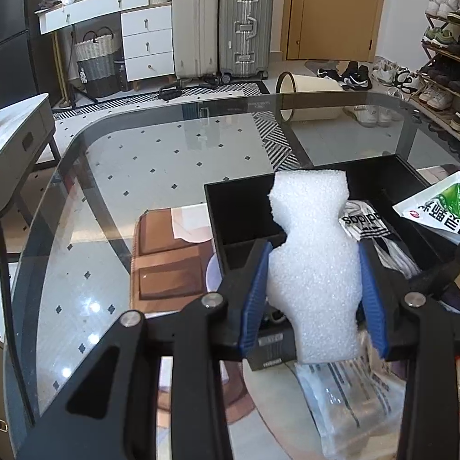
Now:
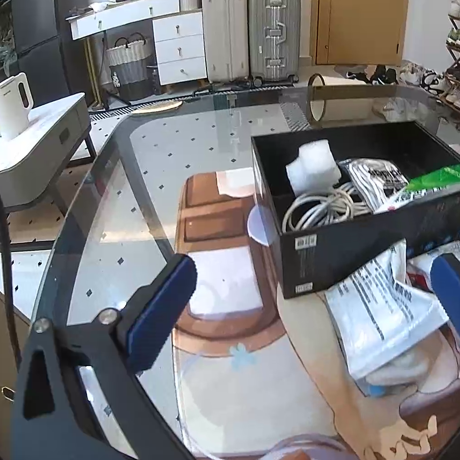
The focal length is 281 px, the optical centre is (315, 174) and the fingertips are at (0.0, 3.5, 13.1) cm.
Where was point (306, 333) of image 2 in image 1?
[277, 407]
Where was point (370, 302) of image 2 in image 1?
[344, 383]
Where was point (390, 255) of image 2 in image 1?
[365, 338]
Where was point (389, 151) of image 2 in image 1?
[365, 189]
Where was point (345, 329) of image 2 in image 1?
[318, 410]
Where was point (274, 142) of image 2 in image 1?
[230, 190]
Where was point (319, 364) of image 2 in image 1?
[292, 438]
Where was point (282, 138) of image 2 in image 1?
[240, 186]
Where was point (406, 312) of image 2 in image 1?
[383, 401]
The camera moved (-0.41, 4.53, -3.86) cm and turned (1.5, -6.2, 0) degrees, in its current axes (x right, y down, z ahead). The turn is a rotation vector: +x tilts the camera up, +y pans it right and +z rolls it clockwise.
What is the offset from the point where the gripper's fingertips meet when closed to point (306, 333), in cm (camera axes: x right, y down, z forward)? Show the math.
Same point in image 1: (277, 407)
Lens distortion: too large to triangulate
Depth by eye ≈ 17.0 cm
Right of the camera ≈ -0.6 cm
Down from the camera ≈ 10.9 cm
Offset = (right, down, depth) − fingertips = (-0.6, 10.9, 17.0) − (0.0, 3.5, 13.1) = (-0.6, 7.4, 3.9) cm
Between the fingers? no
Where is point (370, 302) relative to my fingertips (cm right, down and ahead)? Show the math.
Same point in image 1: (344, 383)
Lens distortion: too large to triangulate
Depth by eye ≈ 16.2 cm
Right of the camera ≈ 3.5 cm
Down from the camera ≈ 8.1 cm
Offset = (right, down, depth) − fingertips = (3.5, 8.1, 16.2) − (0.0, 3.5, 13.1) = (3.5, 4.6, 3.1) cm
Between the fingers? no
